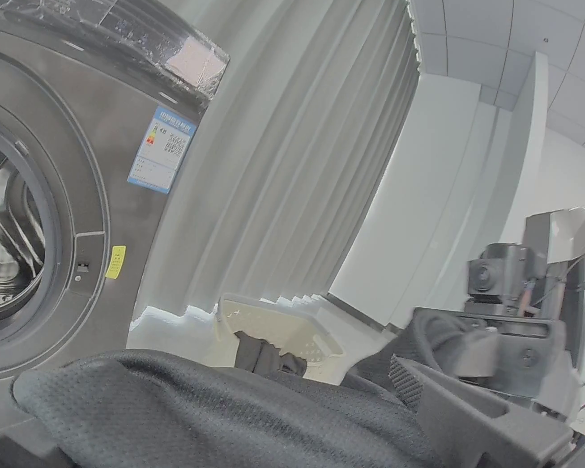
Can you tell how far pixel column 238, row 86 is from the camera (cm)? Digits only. 82.3
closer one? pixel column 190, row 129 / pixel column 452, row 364 pixel column 452, row 364
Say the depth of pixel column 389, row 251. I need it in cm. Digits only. 235.5
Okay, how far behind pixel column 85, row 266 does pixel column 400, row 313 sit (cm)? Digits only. 197.2
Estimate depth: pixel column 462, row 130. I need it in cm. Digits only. 213.6
